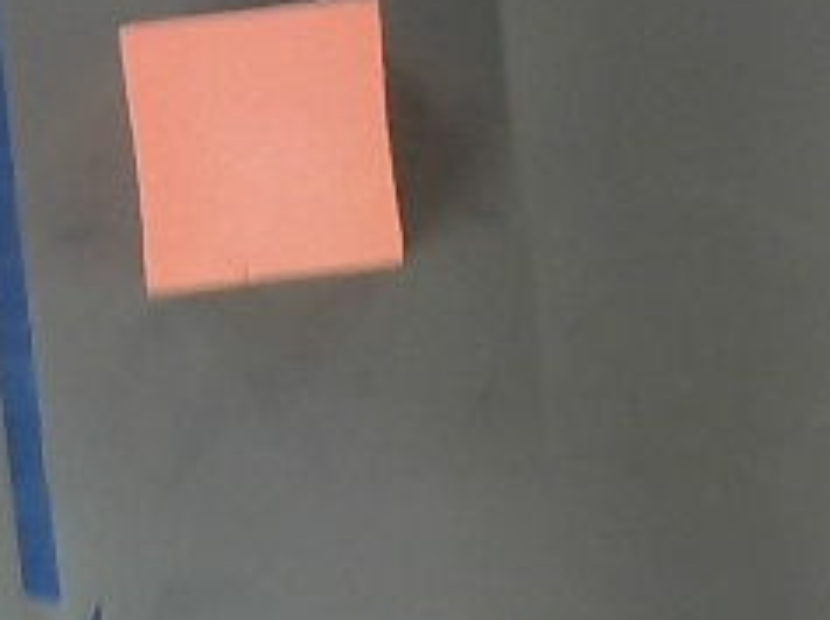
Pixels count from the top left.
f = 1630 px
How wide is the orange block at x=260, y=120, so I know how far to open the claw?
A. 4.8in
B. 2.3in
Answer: B. 2.3in
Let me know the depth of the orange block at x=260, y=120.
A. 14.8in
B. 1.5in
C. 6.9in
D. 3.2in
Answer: A. 14.8in
